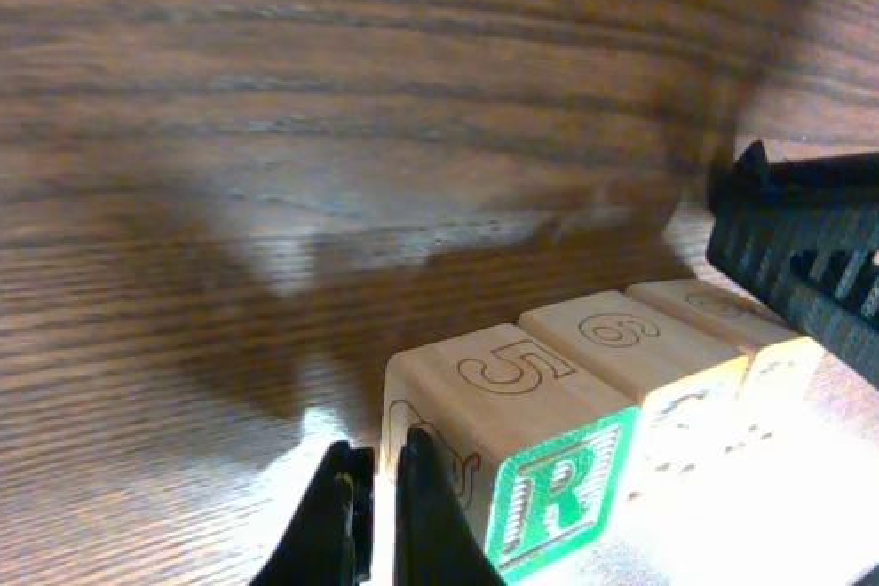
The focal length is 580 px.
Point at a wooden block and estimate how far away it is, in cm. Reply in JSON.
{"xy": [530, 425], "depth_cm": 8.5}
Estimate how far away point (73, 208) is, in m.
0.07
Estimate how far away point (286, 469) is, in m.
0.10
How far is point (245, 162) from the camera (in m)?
0.08
